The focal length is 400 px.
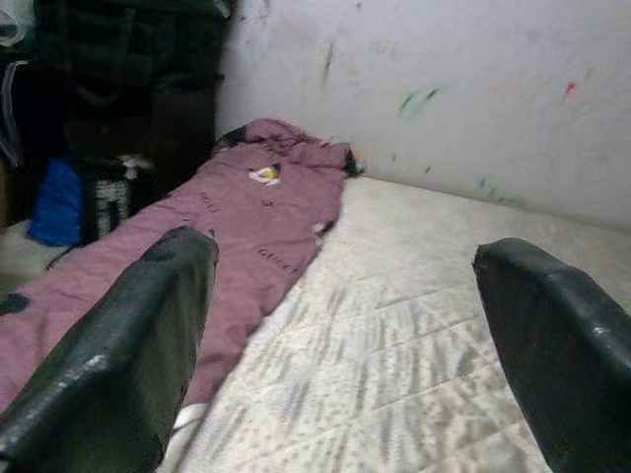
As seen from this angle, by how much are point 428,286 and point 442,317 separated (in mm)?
101

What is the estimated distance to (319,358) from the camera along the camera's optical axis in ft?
2.059

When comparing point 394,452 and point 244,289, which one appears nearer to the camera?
point 394,452

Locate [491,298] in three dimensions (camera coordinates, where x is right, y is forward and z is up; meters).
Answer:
(0.042, 0.096, -0.016)

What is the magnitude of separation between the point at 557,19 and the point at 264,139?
914 millimetres

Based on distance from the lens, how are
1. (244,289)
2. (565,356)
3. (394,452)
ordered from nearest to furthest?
(565,356)
(394,452)
(244,289)

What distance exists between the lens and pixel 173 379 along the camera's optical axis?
7.6 cm

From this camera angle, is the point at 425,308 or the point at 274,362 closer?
the point at 274,362

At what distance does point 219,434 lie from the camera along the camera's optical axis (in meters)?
0.495

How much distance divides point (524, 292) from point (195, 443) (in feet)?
1.640

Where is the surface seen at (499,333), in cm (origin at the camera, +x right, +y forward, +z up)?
(4.3, 9.3, -2.3)

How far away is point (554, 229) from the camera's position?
1.206 metres

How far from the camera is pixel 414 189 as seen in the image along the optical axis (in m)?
1.340

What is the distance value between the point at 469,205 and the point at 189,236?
4.293 feet

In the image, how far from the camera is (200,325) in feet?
0.302

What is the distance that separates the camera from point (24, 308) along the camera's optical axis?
2.032 feet

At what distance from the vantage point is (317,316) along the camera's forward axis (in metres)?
0.714

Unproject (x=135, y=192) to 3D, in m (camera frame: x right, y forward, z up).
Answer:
(-0.568, 1.279, 0.128)

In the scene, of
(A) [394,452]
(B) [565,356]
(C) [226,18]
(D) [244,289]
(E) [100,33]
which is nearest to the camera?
(B) [565,356]

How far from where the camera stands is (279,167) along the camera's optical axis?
122.4cm

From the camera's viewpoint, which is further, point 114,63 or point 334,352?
point 114,63

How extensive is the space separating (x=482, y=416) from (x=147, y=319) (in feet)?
2.029

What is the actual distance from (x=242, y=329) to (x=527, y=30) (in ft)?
3.712
